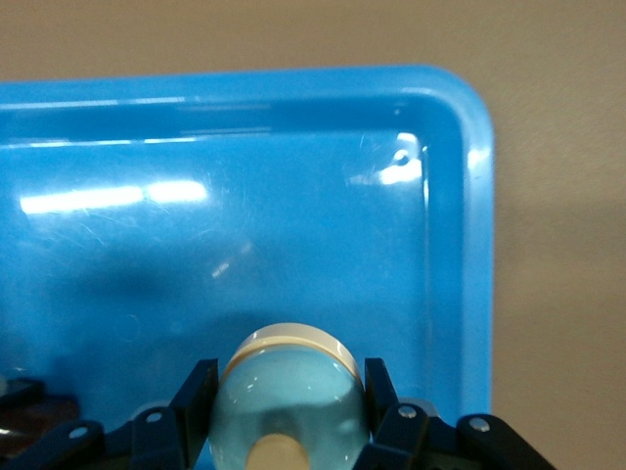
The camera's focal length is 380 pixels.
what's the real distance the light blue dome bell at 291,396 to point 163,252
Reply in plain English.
roughly 12.6 centimeters
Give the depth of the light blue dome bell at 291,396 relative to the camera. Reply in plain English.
Looks like 12.7 centimeters.
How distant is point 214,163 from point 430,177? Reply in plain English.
Around 11.8 centimeters.
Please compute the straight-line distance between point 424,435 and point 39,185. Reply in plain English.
roughly 23.5 centimeters
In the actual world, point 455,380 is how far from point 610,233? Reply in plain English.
11.8 centimeters or so.
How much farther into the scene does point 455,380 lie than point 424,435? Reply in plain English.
Point 455,380 is 8.3 centimeters farther back.
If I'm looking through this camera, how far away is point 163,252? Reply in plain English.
Close to 21.5 centimeters.
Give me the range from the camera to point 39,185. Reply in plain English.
Close to 21.6 centimeters.
